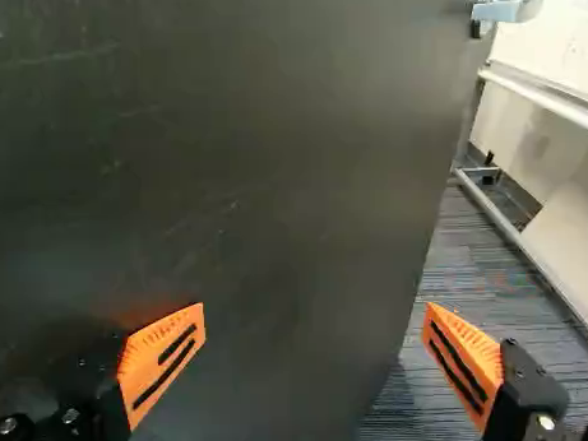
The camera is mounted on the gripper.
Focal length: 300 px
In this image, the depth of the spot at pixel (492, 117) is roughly 2.02 meters.
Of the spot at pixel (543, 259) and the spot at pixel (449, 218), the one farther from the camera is the spot at pixel (449, 218).
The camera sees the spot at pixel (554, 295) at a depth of 1.21 meters.
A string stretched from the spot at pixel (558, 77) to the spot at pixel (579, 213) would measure 0.53 meters.
